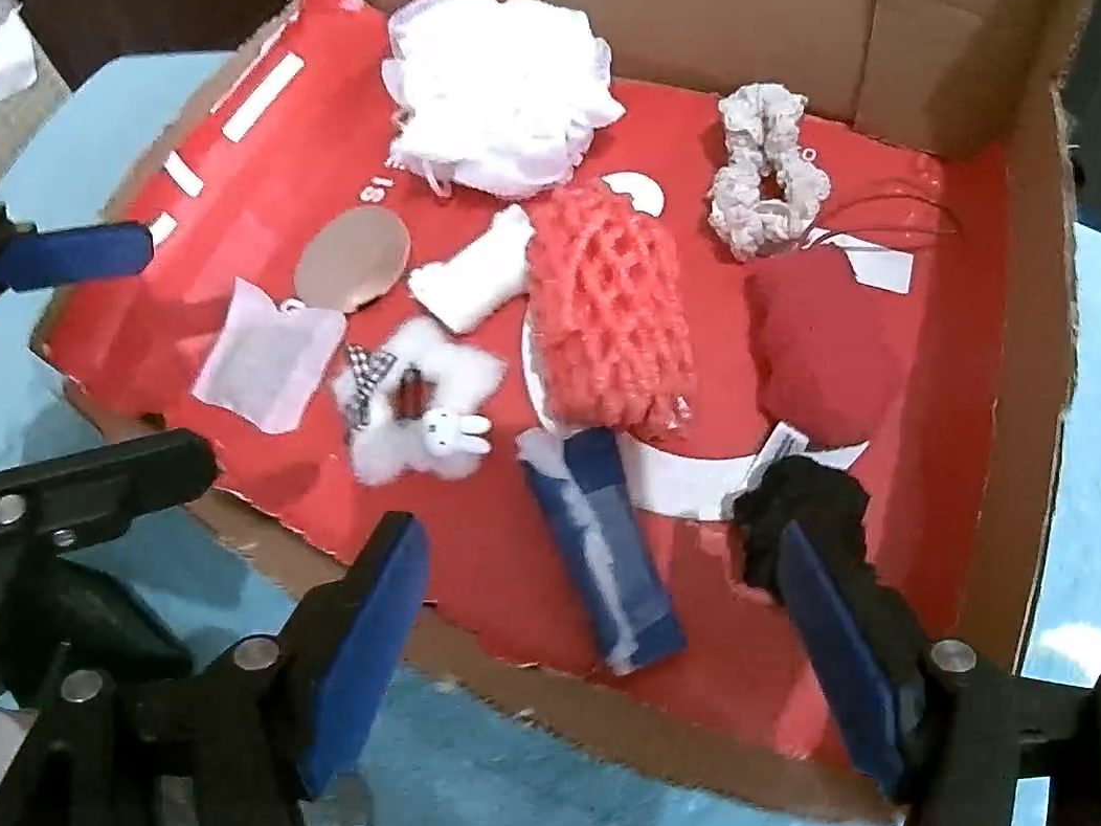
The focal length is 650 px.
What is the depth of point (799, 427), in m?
0.194
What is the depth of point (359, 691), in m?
0.079
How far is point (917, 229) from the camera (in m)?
0.242
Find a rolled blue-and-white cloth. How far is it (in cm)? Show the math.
Location: (606, 544)
Edge pixels: (562, 557), (640, 529)
Apparent size = sqrt((640 - 562)^2 + (557 - 529)^2) = 83 px
Actual size ≈ 2.4 cm
Distance from the camera = focal length * actual size / apparent size = 650 * 2.4 / 83 = 18.8 cm
